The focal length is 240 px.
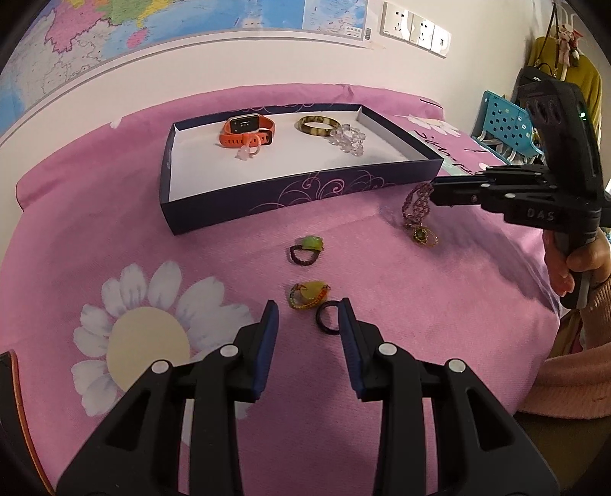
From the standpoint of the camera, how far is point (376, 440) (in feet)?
0.290

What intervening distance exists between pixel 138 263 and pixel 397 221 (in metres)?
0.217

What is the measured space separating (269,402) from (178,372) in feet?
0.179

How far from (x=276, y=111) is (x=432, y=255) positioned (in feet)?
0.913

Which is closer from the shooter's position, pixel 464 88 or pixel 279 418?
pixel 279 418

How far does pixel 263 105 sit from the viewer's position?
352 mm

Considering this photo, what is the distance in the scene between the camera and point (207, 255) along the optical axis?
0.156m

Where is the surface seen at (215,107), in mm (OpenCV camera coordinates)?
(-152, -228, 317)

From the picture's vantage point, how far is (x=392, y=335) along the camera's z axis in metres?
0.131

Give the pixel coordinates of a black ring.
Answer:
(328, 318)

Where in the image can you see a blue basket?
(500, 122)

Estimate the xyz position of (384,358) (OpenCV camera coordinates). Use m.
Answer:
(0.025, 0.037, 0.068)

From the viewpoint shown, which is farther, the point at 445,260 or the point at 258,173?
the point at 258,173

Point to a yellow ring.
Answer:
(309, 293)

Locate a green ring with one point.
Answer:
[307, 245]

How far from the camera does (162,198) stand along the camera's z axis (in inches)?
5.79

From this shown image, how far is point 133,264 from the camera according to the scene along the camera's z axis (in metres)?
0.142

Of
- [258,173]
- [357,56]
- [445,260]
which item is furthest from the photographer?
[357,56]

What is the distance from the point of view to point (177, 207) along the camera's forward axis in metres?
0.147

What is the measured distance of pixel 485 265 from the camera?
6.89 inches

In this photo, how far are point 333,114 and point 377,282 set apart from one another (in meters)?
0.297

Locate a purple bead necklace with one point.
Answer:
[414, 203]

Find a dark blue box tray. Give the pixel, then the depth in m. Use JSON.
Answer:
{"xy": [305, 190], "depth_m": 0.190}
